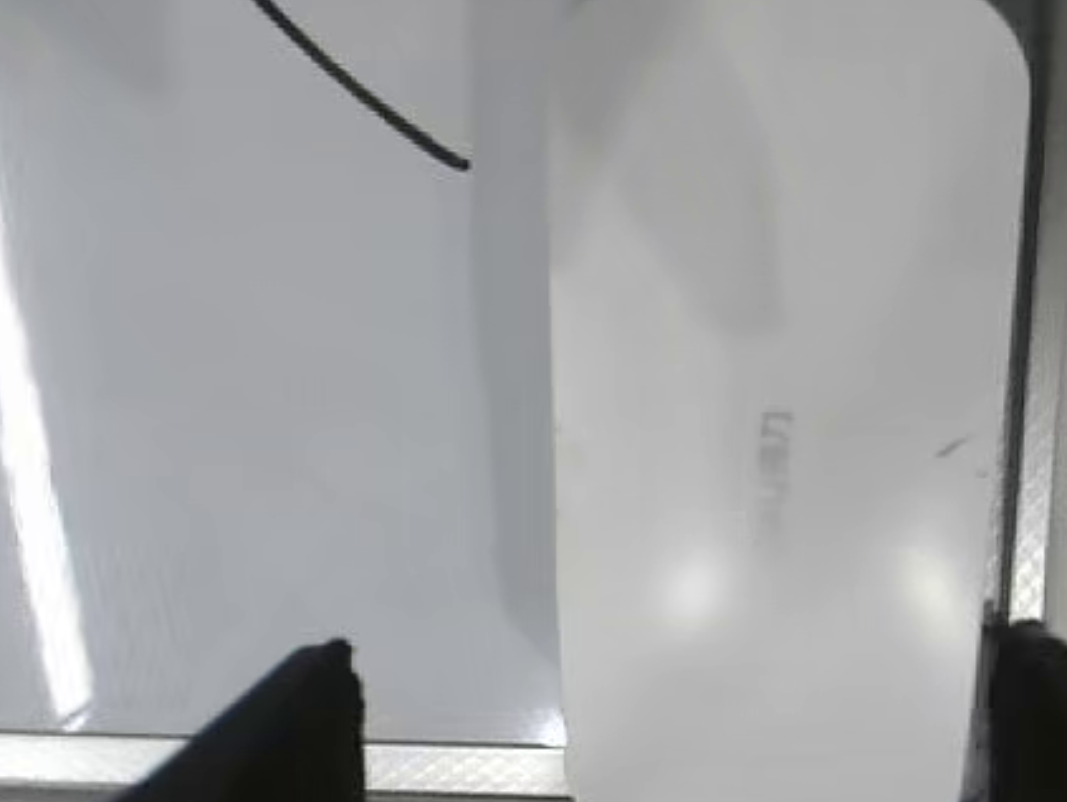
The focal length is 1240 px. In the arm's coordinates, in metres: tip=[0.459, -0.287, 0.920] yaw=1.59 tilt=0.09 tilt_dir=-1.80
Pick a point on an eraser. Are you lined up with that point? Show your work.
Eraser: at (777, 406)
Where the gripper would land: (697, 491)
Offset right in the image ≈ 0.011 m
Offset up in the image ≈ 0.012 m
Image right, in the arm's axes = (cos(yaw), sin(yaw)) = (cos(1.59), sin(1.59)) = (-0.019, 1.000)
Image up, in the arm's axes = (-sin(yaw), cos(yaw)) = (-1.000, -0.019)
Move = offset right × image right + offset up × image up = 0.011 × (-0.019, 1.000) + 0.012 × (-1.000, -0.019) = (-0.012, 0.011) m
Goal = tip + move = (0.459, -0.287) + (-0.012, 0.011) = (0.447, -0.276) m
Distance to move = √((-0.012)² + 0.011²) = 0.016 m
Lined up (within 0.02 m)? 0.016 < 0.02, so yes
